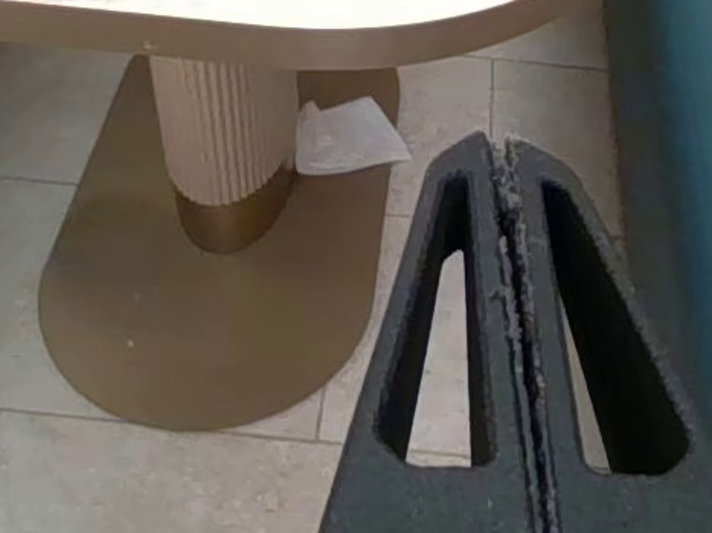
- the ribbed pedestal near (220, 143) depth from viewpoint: 104 centimeters
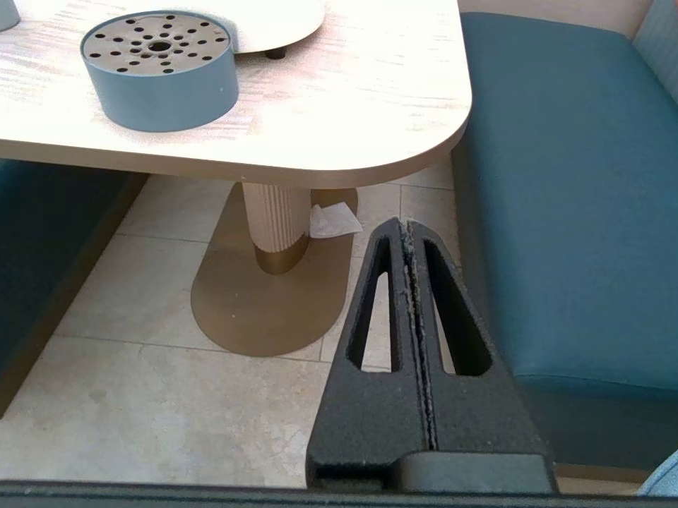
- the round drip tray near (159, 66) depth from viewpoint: 36 centimeters
